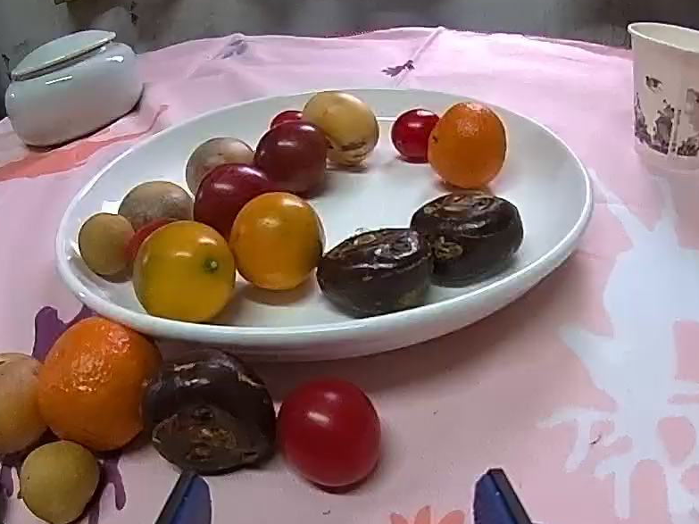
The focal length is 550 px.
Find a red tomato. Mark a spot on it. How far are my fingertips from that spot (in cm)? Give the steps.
Where the fingertips would meet: at (349, 494), depth ~ 12.9 cm
Red tomato: at (330, 430), depth ~ 15.4 cm
Forward = object depth - fingertip depth = 15.4 - 12.9 = 2.5 cm
Right of the fingertips ~ -0.5 cm
Down from the fingertips ~ -1.2 cm
Distance = sqrt(forward**2 + right**2 + down**2) = sqrt(2.5**2 + (-0.5)**2 + (-1.2)**2) = 2.8 cm
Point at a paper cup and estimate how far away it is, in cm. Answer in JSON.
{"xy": [682, 68], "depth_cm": 24.3}
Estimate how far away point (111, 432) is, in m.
0.165
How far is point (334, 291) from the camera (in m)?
0.200
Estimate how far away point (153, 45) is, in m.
1.063
